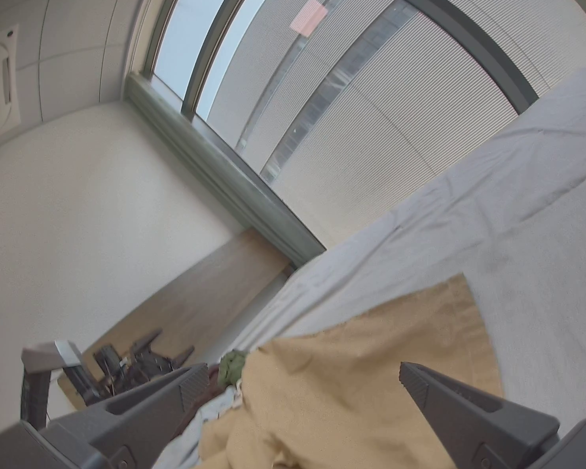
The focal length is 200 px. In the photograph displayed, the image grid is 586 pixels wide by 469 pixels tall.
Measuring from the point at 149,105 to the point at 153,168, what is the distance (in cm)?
63.2

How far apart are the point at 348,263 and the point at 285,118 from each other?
999 mm

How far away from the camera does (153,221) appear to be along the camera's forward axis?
47.41 inches

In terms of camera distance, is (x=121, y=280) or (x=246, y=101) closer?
(x=121, y=280)

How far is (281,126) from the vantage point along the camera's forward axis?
124.4 centimetres

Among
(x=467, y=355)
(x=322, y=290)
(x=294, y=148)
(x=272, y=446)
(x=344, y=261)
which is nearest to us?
(x=467, y=355)

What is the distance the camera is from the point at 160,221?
1230 mm

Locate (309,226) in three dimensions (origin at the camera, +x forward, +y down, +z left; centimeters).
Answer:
(145.4, -5.9, -11.4)

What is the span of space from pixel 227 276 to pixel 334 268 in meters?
0.70

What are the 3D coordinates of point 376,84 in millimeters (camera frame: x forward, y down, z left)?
(861, -754, -398)

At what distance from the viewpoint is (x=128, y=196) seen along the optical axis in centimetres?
119.6

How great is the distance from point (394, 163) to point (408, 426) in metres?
1.11

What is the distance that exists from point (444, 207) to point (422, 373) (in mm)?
502

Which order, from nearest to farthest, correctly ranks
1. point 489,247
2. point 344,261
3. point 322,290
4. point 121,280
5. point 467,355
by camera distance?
1. point 467,355
2. point 489,247
3. point 322,290
4. point 344,261
5. point 121,280

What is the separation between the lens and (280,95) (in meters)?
1.15

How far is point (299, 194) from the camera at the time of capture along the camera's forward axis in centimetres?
139.2

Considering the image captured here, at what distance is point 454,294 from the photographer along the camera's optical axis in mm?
197

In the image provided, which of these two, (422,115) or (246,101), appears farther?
(246,101)

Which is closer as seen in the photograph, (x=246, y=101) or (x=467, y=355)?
(x=467, y=355)

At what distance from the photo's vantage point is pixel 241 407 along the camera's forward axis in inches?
10.19

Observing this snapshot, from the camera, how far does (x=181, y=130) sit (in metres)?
1.39

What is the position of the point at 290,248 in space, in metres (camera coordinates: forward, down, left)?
(1.413, 0.098, 0.019)

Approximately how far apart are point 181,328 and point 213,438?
80.6cm
